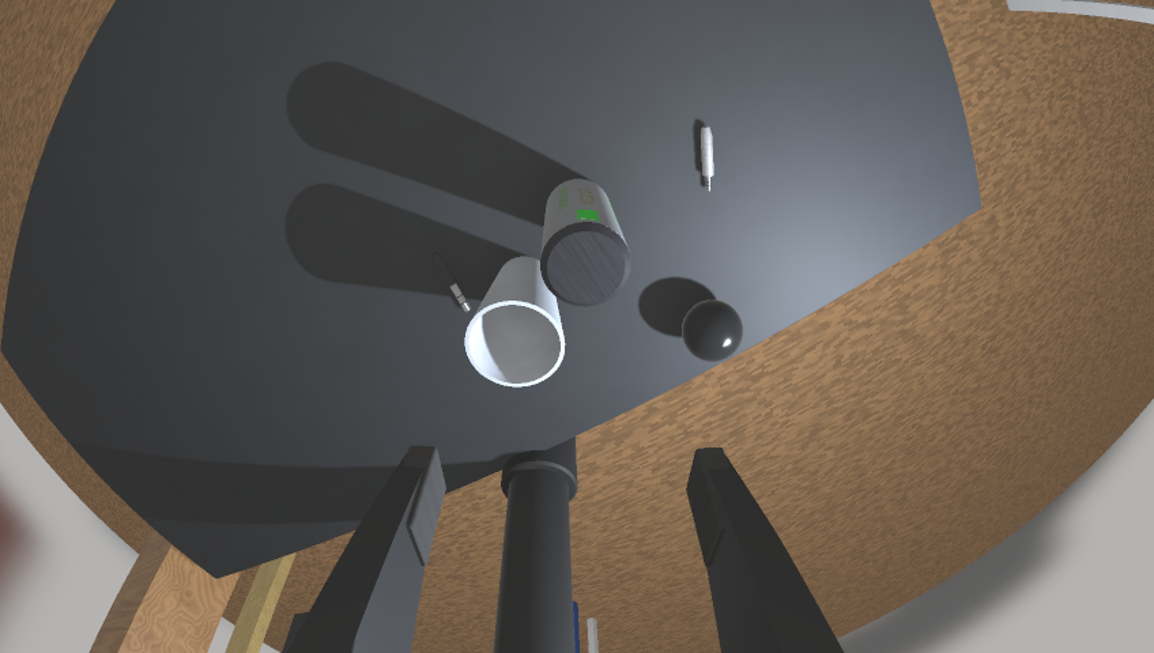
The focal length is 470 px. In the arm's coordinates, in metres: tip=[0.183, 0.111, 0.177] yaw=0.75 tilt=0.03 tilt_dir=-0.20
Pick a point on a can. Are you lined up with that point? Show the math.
Can: at (583, 245)
Where the gripper would land: (562, 267)
Gap right in the picture: about 0.012 m
Gap up in the picture: about 0.014 m
Picture right, in the arm's axes = (cos(yaw), sin(yaw)) = (cos(0.75), sin(0.75)) = (0.732, 0.682)
Picture up, in the arm's axes = (-sin(yaw), cos(yaw)) = (-0.682, 0.732)
Move = gap right * picture right + gap up * picture up = 0.012 * (0.732, 0.682) + 0.014 * (-0.682, 0.732) = (-0.001, 0.018) m
New position = tip + move = (0.183, 0.111) + (-0.001, 0.018) = (0.182, 0.129) m
Length of the move = sqrt((-0.001)^2 + 0.018^2) = 0.018 m
Lined up (within 0.02 m)? 0.018 < 0.02, so yes
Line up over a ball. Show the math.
Ball: at (712, 331)
Where the gripper would land: (562, 267)
Gap right in the picture: about 0.128 m
Gap up in the picture: about -0.089 m
Picture right, in the arm's axes = (cos(yaw), sin(yaw)) = (cos(0.75), sin(0.75)) = (0.732, 0.682)
Picture up, in the arm's axes = (-sin(yaw), cos(yaw)) = (-0.682, 0.732)
Move = gap right * picture right + gap up * picture up = 0.128 * (0.732, 0.682) + (-0.089) * (-0.682, 0.732) = (0.154, 0.022) m
New position = tip + move = (0.183, 0.111) + (0.154, 0.022) = (0.337, 0.133) m
Length of the move = sqrt(0.154^2 + 0.022^2) = 0.156 m
Lined up already (within 0.02 m)? 0.156 >= 0.02, so no
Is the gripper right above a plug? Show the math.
Plug: at (706, 154)
Where the gripper would land: (562, 267)
Gap right in the picture: about 0.117 m
Gap up in the picture: about 0.052 m
Picture right, in the arm's axes = (cos(yaw), sin(yaw)) = (cos(0.75), sin(0.75)) = (0.732, 0.682)
Picture up, in the arm's axes = (-sin(yaw), cos(yaw)) = (-0.682, 0.732)
Move = gap right * picture right + gap up * picture up = 0.117 * (0.732, 0.682) + 0.052 * (-0.682, 0.732) = (0.050, 0.118) m
New position = tip + move = (0.183, 0.111) + (0.050, 0.118) = (0.233, 0.229) m
Length of the move = sqrt(0.050^2 + 0.118^2) = 0.128 m
Lined up (within 0.02 m)? 0.128 >= 0.02, so no
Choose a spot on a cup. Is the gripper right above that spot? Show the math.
Cup: at (516, 329)
Where the gripper would land: (562, 267)
Gap right in the picture: about -0.037 m
Gap up in the picture: about -0.093 m
Picture right, in the arm's axes = (cos(yaw), sin(yaw)) = (cos(0.75), sin(0.75)) = (0.732, 0.682)
Picture up, in the arm's axes = (-sin(yaw), cos(yaw)) = (-0.682, 0.732)
Move = gap right * picture right + gap up * picture up = -0.037 * (0.732, 0.682) + (-0.093) * (-0.682, 0.732) = (0.036, -0.093) m
New position = tip + move = (0.183, 0.111) + (0.036, -0.093) = (0.219, 0.018) m
Length of the move = sqrt(0.036^2 + (-0.093)^2) = 0.100 m
Lined up (within 0.02 m)? 0.100 >= 0.02, so no
